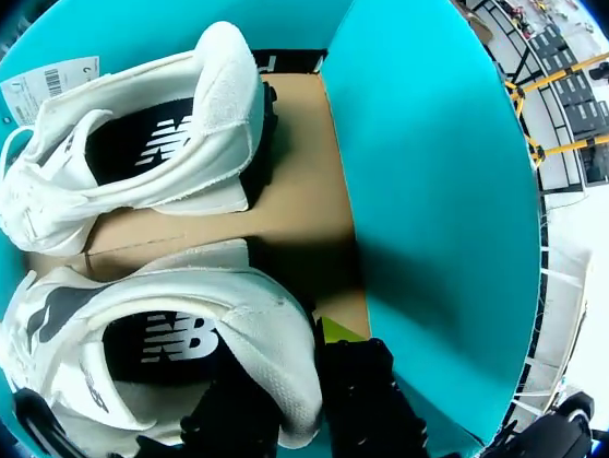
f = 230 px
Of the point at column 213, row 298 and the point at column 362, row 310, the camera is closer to the point at column 213, row 298.
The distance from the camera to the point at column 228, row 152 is 3.9 in.
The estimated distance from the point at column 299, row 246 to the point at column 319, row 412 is 5.1 in.
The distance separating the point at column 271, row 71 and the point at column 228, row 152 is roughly 5.2 in.
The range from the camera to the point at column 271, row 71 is 6.9 in.
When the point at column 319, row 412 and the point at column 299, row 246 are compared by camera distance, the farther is the point at column 299, row 246.
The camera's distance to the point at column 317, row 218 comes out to 7.2 in.
